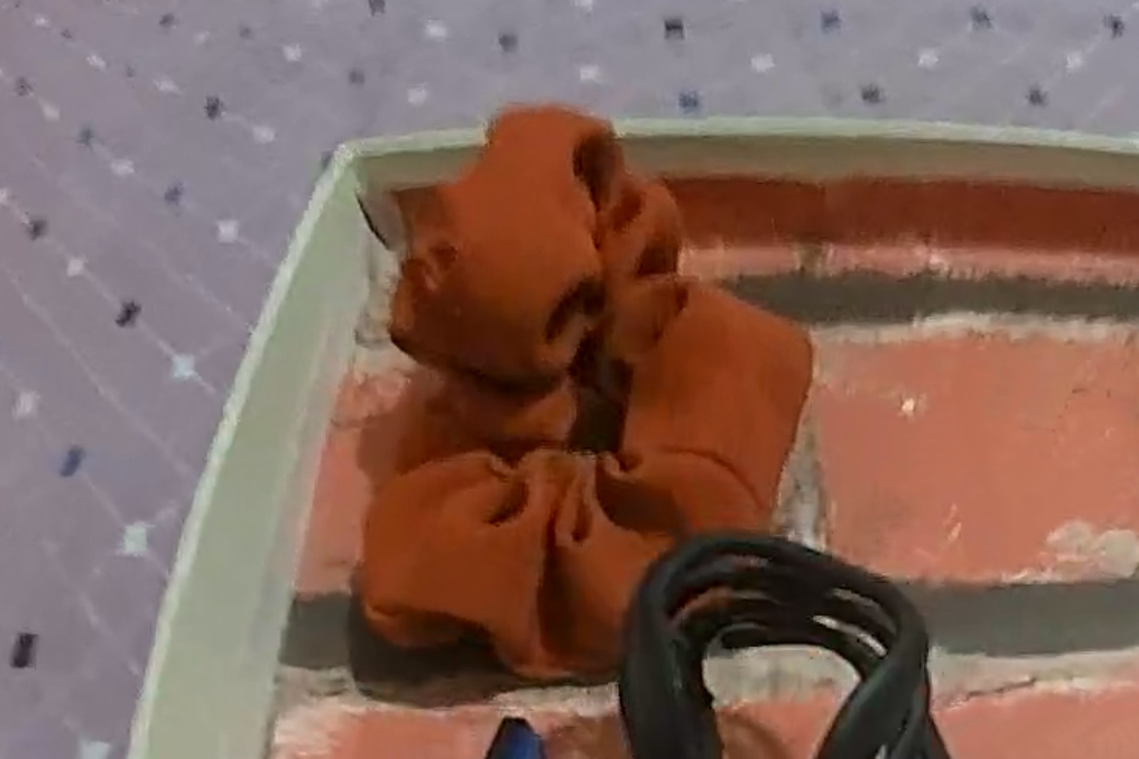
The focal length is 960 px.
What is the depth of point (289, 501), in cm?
16.6
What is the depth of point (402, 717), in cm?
15.2
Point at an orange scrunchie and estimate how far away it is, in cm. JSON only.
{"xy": [547, 303], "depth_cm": 13.8}
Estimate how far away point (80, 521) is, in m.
0.179
